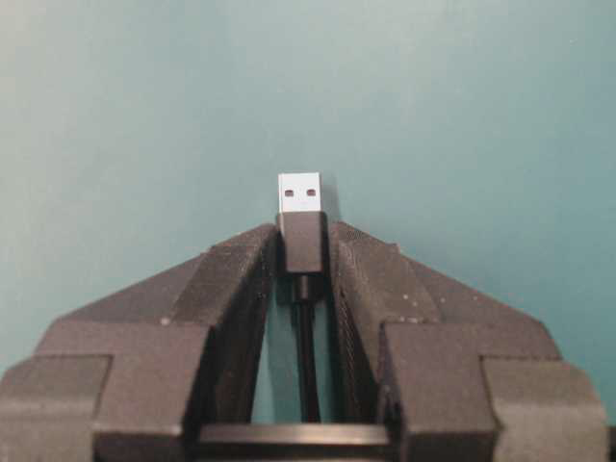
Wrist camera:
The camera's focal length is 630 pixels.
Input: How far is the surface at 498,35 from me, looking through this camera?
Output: It's 17.3 cm away.
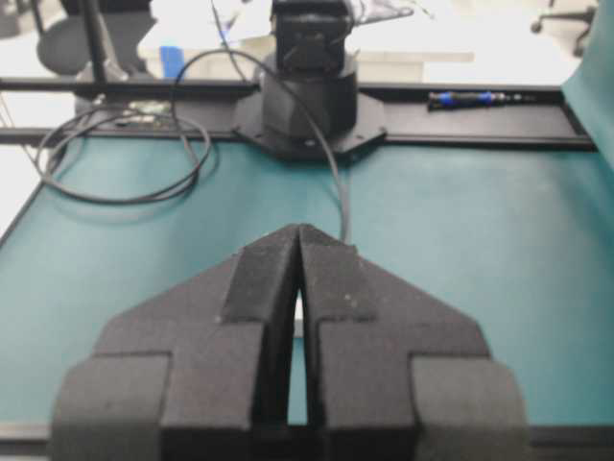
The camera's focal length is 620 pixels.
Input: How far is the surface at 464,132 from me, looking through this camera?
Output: It's 67.4 cm away.
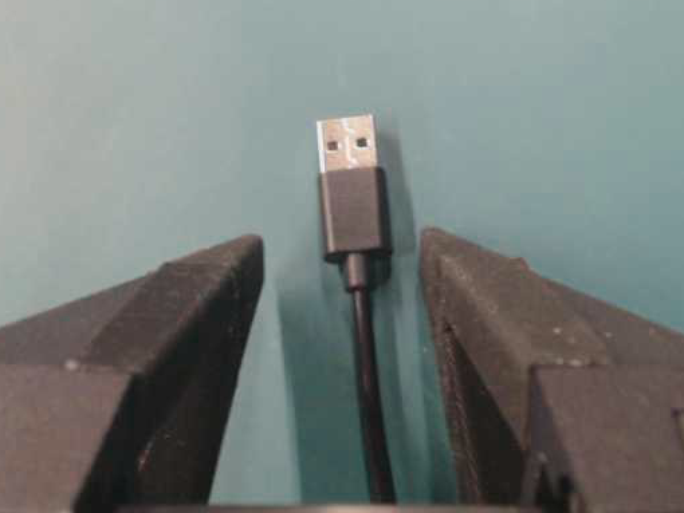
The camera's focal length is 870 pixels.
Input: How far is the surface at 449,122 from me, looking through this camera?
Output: It's 16.4 cm away.
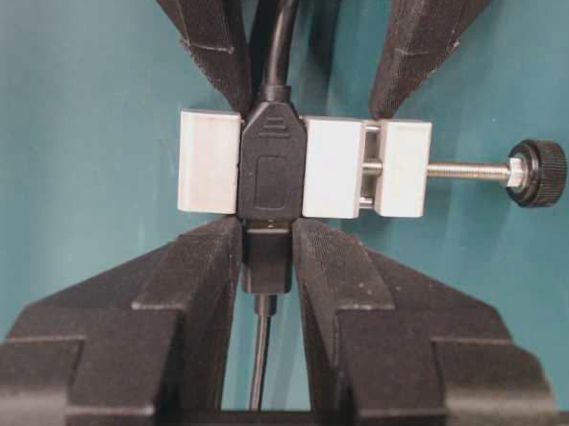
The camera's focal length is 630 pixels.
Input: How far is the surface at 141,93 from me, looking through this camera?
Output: It's 17.9 cm away.
